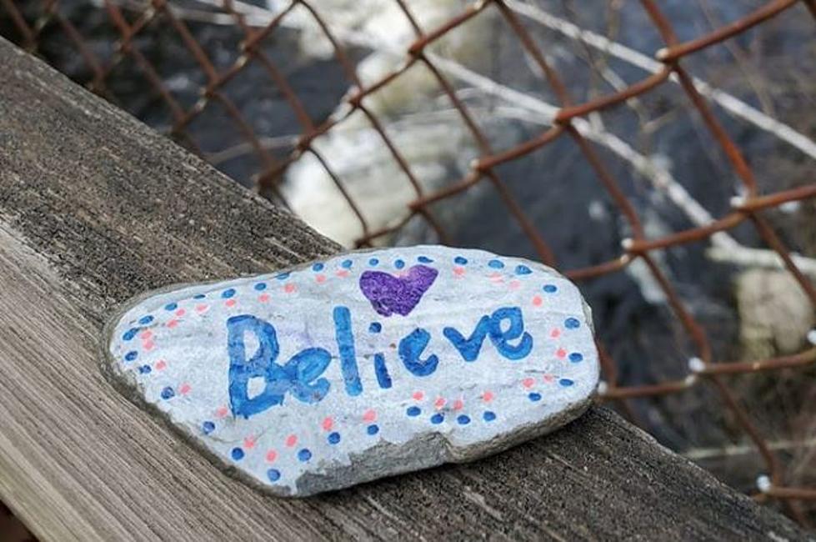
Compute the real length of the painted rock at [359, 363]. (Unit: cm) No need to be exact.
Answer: 14 centimetres
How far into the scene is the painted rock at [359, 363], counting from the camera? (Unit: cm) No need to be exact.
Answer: 41 centimetres
